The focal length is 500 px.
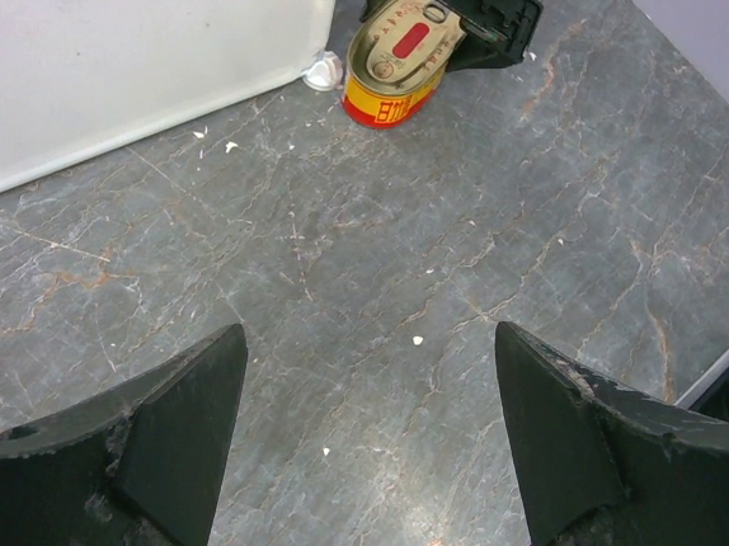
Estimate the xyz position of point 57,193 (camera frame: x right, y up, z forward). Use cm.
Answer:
(-20.9, 5.4, 33.9)

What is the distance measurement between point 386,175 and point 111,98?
0.657 ft

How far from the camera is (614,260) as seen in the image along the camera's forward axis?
16.35 inches

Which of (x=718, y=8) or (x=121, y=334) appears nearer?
(x=121, y=334)

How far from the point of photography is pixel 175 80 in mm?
333

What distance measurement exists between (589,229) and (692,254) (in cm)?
10.5

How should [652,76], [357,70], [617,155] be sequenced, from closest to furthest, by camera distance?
[357,70], [617,155], [652,76]

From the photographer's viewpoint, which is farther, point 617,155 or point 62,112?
point 617,155

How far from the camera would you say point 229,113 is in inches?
15.36

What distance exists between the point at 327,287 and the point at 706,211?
14.79 inches

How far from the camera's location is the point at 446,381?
346mm

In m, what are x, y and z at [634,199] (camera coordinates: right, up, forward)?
(0.248, 0.067, 0.446)

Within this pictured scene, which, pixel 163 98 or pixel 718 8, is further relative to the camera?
pixel 718 8

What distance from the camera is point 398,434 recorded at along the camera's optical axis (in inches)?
12.84

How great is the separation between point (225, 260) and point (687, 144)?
464 mm

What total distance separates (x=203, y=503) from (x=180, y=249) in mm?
256

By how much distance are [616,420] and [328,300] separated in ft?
0.929

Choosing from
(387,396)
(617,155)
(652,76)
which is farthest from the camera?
(652,76)

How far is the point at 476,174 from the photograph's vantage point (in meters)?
0.419

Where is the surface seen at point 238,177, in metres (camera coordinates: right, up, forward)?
(-0.094, 0.071, 0.371)

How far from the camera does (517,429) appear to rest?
12.4 cm

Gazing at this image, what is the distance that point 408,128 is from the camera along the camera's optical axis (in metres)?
0.422

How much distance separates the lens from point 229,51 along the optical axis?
339 mm
